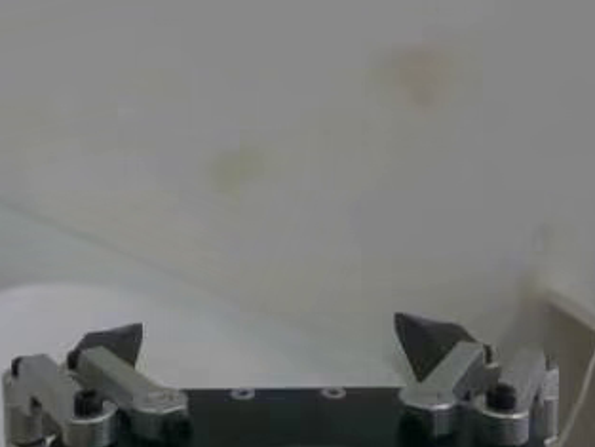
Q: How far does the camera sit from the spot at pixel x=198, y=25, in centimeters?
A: About 69 centimeters
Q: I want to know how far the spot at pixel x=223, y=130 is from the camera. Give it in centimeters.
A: About 71 centimeters
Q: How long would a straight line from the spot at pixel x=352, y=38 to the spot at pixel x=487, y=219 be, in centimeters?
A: About 27 centimeters
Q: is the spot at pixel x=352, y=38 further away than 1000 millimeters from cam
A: No
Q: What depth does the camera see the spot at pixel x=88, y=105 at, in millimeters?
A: About 681 millimeters
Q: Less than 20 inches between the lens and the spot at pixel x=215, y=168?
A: No
